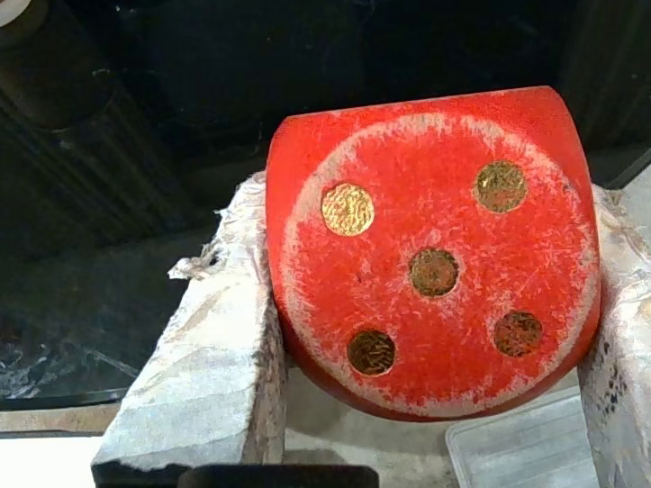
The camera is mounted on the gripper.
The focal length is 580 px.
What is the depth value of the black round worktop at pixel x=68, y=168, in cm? 32.9
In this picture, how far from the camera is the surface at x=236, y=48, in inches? 13.8
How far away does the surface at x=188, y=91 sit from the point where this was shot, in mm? 341
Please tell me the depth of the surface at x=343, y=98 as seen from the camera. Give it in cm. 32.4
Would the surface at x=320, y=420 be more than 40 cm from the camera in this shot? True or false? True.
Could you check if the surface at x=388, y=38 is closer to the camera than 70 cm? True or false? True.
